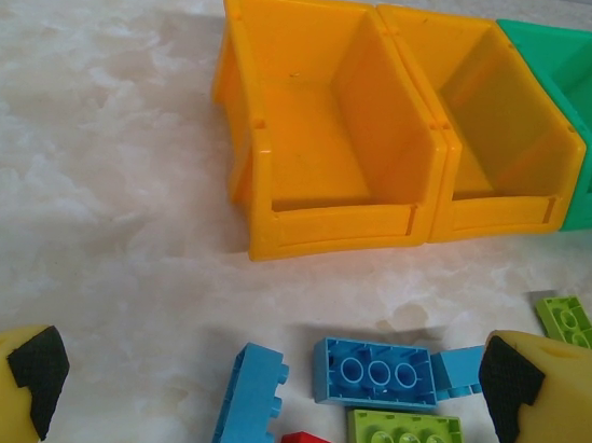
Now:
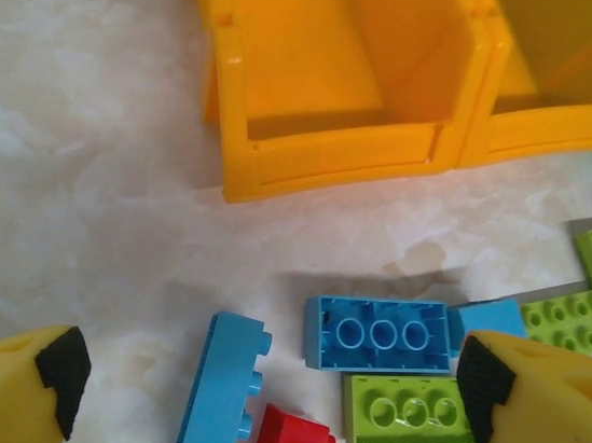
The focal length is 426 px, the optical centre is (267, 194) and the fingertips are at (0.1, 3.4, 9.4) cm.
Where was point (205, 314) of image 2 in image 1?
[229, 355]
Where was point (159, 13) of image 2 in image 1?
[196, 121]
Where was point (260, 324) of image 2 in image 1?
[280, 356]
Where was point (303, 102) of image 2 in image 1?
[308, 190]
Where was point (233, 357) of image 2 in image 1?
[258, 381]
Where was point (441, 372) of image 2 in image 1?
[430, 408]
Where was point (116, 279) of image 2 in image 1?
[158, 323]
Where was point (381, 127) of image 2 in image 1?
[369, 206]
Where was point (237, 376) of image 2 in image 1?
[262, 398]
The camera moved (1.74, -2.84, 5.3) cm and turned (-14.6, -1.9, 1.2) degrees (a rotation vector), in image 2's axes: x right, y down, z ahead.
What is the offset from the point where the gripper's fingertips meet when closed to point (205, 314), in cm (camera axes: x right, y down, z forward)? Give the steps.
Match in image 1: (229, 355)
Lens distortion: small
With the camera's turn undone = (229, 355) rotated by (14.6, 1.9, -1.2) degrees = (247, 240)
Disparity in y = 240 - 314 = -74 px
Pixels from centre = 240 - 194 = 46 px
Depth = (focal length × move down - pixels from centre × move ahead) / disparity = (426 × (-2.84) - 46 × 5.3) / (-74) = (-1209.84 - 243.8) / (-74) = -1453.64 / (-74) = 19.6 cm
Right of the camera = (x - centre x) × depth / focal length = (205 - 267) × 19.6 / 426 = -2.9 cm
Down from the camera = (y - centre y) × depth / focal length = (314 - 194) × 19.6 / 426 = 5.5 cm
From the fingertips = (right, down, depth) - fingertips = (-2.9, 5.5, 19.6) - (0.1, 3.4, 9.4) = (-3.0, 2.1, 10.2) cm
Is that point where the fingertips would close? no
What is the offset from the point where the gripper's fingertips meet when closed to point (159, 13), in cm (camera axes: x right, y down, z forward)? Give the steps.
Match in image 1: (196, 121)
Lens distortion: small
With the camera's turn undone = (196, 121) rotated by (14.6, 1.9, -1.2) degrees = (203, 4)
Disparity in x = 203 - 159 = 44 px
Pixels from centre = 203 - 267 = -64 px
Depth = (focal length × move right - pixels from centre × move ahead) / disparity = (426 × 1.74 - (-64) × 5.3) / 44 = (741.24 - (-339.2)) / 44 = 1080.44 / 44 = 24.6 cm
Right of the camera = (x - centre x) × depth / focal length = (159 - 267) × 24.6 / 426 = -6.2 cm
Down from the camera = (y - centre y) × depth / focal length = (13 - 194) × 24.6 / 426 = -10.5 cm
From the fingertips = (right, down, depth) - fingertips = (-6.2, -10.5, 24.6) - (0.1, 3.4, 9.4) = (-6.3, -13.9, 15.2) cm
Is that point where the fingertips would close? no
